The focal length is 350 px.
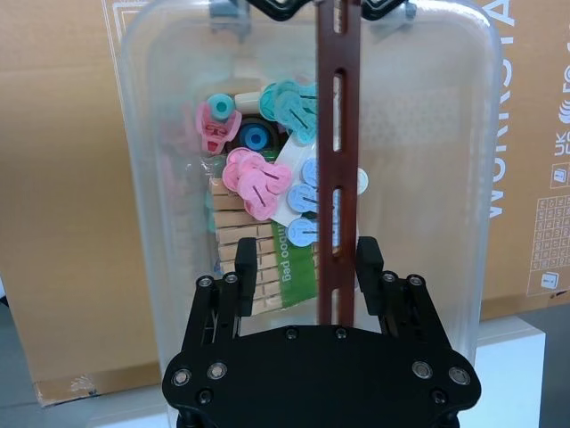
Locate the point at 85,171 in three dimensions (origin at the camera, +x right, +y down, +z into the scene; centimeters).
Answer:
(-17.7, -3.9, 31.1)

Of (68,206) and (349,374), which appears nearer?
(349,374)

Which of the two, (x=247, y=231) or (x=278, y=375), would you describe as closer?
(x=278, y=375)

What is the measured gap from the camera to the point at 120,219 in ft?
1.067

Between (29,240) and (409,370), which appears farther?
(29,240)

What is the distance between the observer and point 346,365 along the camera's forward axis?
110 mm

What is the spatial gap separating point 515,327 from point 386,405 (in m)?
0.410

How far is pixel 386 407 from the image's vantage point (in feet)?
0.318

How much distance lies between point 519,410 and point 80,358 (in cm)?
50.4

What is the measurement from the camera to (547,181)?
1.286 ft

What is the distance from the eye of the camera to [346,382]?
10.4 cm

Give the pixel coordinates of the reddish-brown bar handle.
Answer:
(337, 134)

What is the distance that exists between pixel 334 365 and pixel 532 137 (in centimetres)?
39.1

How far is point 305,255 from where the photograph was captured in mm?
332

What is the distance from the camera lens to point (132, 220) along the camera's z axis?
32.8 cm

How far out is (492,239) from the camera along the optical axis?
1.305ft

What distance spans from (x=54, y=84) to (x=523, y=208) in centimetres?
48.8

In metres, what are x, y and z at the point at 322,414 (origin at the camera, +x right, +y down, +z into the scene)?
(0.011, 0.055, 0.095)
